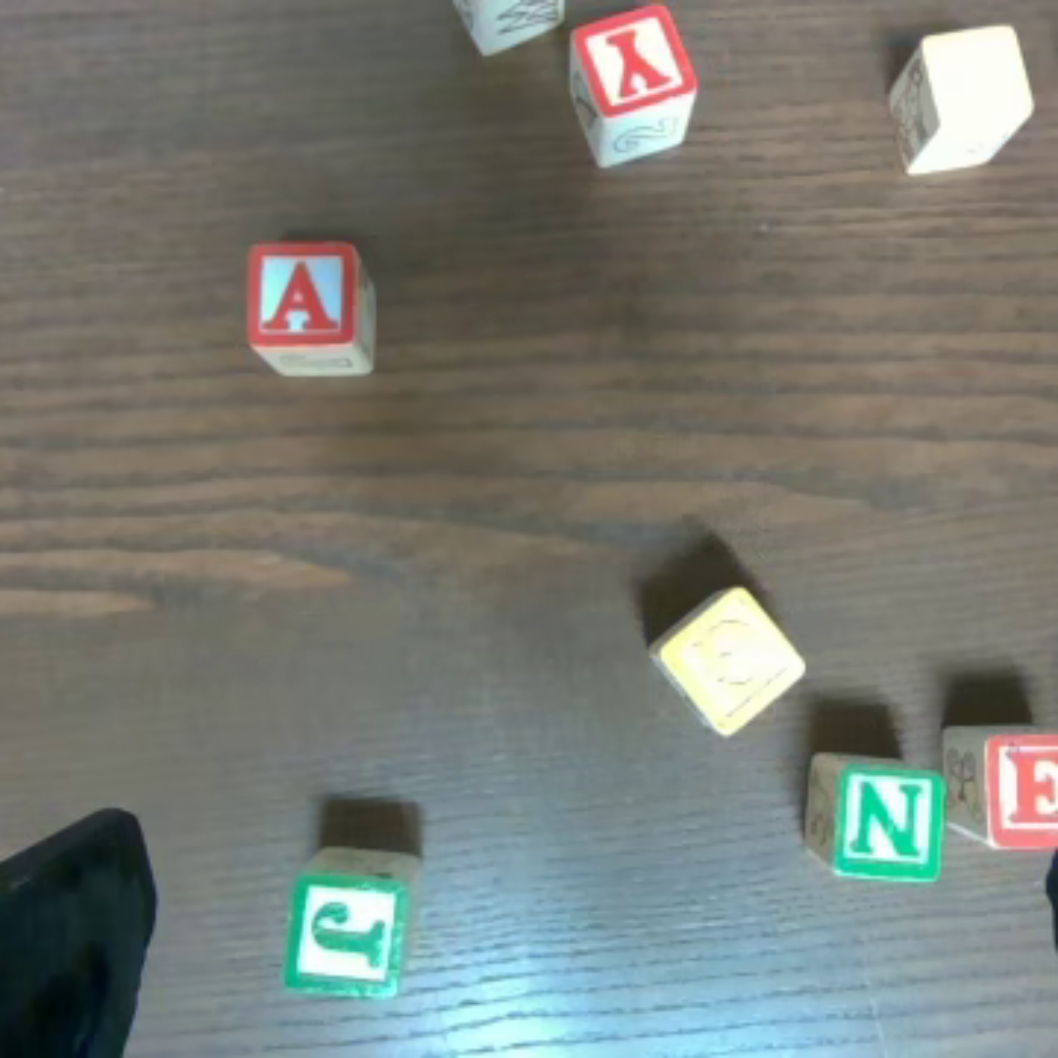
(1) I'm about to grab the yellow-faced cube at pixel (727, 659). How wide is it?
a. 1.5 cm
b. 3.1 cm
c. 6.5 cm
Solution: b
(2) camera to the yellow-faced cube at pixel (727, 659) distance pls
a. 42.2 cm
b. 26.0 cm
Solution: b
